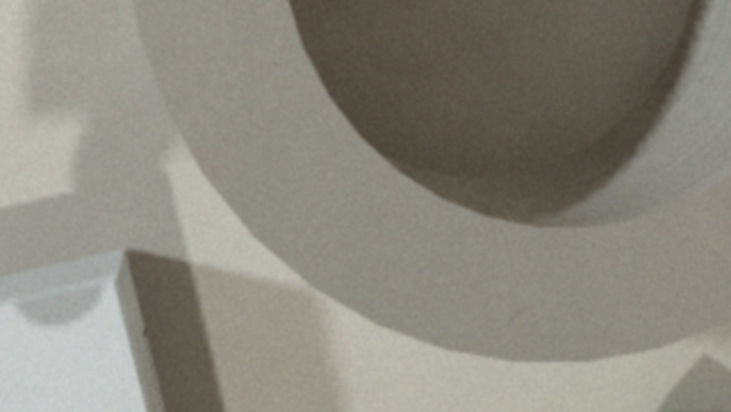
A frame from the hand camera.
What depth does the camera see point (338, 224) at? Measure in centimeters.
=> 14.2
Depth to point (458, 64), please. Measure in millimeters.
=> 190
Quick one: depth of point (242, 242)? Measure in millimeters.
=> 189
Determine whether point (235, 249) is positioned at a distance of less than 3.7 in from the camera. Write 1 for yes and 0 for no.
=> 0
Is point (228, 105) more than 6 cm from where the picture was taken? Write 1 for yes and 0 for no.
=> 1
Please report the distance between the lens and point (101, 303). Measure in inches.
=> 6.6
